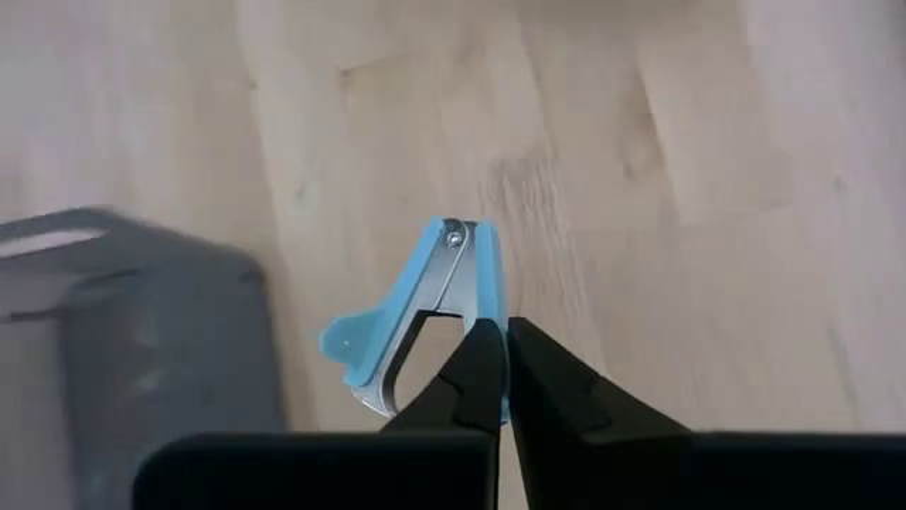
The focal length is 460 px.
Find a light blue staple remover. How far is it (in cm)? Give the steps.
Pixel: (448, 284)
Edges: (354, 395), (499, 246)
Size in the image = sqrt((499 - 354)^2 + (395 - 246)^2) = 208 px
Actual size: about 5.3 cm
Depth = focal length * actual size / size in the image = 460 * 5.3 / 208 = 11.7 cm
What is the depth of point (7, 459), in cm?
24.4
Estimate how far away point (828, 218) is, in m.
0.190
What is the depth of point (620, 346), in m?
0.201
